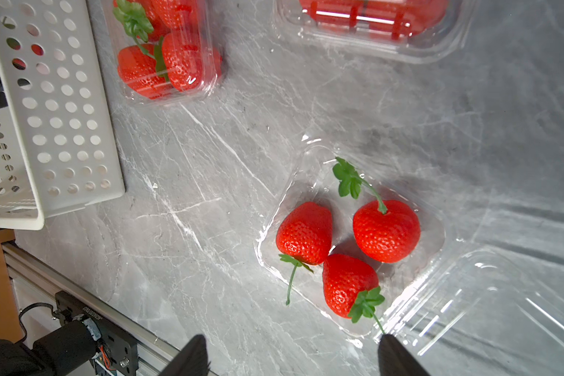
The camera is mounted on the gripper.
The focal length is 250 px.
fingertip distance (the strawberry seen at x=304, y=236): 82 mm
required end effector move to reach the container seen at x=407, y=26: right 53 mm; up 107 mm; forward 80 mm
remaining stroke from the gripper tips to the white perforated basket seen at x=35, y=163: 147 mm
the white perforated basket left-right relation to gripper: left
